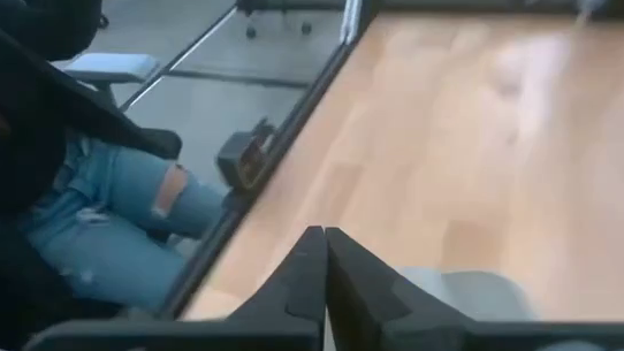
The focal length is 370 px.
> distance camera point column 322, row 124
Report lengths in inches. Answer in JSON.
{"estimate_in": 18.6}
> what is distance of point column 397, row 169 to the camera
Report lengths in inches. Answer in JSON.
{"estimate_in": 15.7}
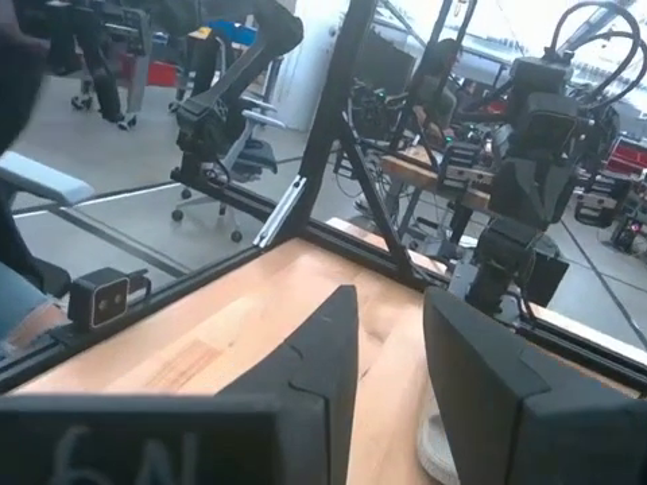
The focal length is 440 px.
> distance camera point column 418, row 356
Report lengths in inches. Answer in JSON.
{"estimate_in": 22.3}
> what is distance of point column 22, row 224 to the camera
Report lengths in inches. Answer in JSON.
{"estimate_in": 85.4}
